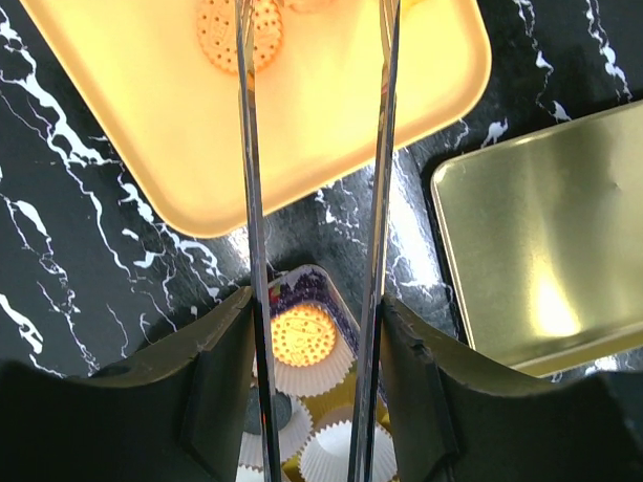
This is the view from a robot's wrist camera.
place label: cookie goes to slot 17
Where along the depth axis is the orange cookie seen at (301, 335), counting from the camera (m)?
Roughly 0.282 meters.
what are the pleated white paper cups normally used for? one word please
baking
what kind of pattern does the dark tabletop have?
white marble-like veins
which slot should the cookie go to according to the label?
slot 17
Estimate how far from the lens pixel (584, 263) is. (in m)
0.287 meters from the camera.
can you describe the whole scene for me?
a gripper with two long shiny metal fingers reaches over a black surface with white veins. there's a yellow-orange tray with round cookies near the top and a shiny gold-coloured metal tray on the right. at the bottom, between and around the fingers, a container holds white pleated paper cups, one with a round cookie in it.
